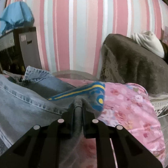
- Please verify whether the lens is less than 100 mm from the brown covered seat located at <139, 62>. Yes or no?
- No
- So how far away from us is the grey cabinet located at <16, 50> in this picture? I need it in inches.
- 14.3 in
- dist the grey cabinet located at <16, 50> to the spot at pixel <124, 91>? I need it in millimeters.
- 668 mm
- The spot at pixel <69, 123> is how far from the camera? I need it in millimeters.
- 73 mm
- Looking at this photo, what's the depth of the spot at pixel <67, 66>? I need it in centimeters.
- 78.4 cm
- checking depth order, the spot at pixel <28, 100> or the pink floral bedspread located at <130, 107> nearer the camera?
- The spot at pixel <28, 100>
